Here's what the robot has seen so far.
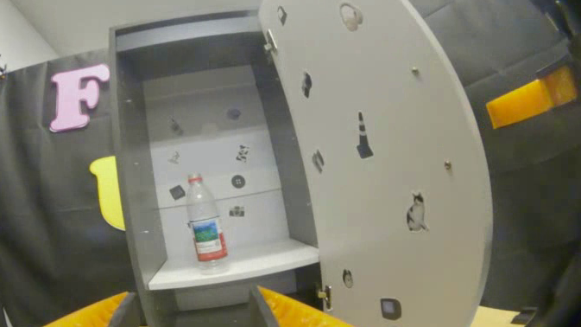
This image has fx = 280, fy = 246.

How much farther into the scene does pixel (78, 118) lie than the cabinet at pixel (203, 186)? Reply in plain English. Depth difference is 315 millimeters.
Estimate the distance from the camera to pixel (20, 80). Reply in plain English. Depth: 820 millimeters.
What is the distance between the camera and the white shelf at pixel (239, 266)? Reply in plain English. Roughly 595 millimeters from the viewpoint.
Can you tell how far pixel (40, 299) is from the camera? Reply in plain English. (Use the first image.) It's 629 millimeters away.
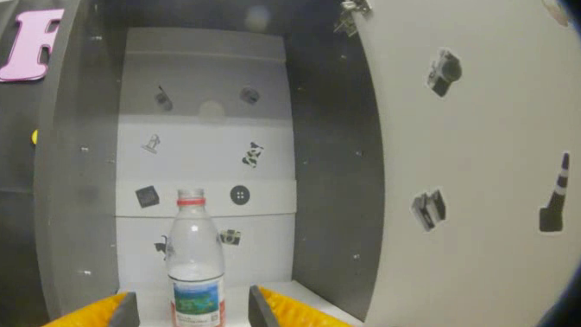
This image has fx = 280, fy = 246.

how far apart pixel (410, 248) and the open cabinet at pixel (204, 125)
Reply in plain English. I get 477 millimeters.
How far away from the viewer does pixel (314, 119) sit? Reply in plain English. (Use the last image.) The depth is 559 millimeters.
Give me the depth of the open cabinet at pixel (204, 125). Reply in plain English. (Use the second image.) Somewhere near 560 millimeters.
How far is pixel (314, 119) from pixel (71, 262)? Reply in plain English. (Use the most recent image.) Roughly 504 millimeters.
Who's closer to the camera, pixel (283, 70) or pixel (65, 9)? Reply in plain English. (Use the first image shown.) The closer one is pixel (283, 70).
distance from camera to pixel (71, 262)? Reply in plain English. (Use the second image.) 201 millimeters.
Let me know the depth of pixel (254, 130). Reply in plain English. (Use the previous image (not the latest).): Pixel (254, 130) sits about 923 millimeters away.
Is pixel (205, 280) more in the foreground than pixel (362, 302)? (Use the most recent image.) yep
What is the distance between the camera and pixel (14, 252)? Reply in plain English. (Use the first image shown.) 616 millimeters, roughly.
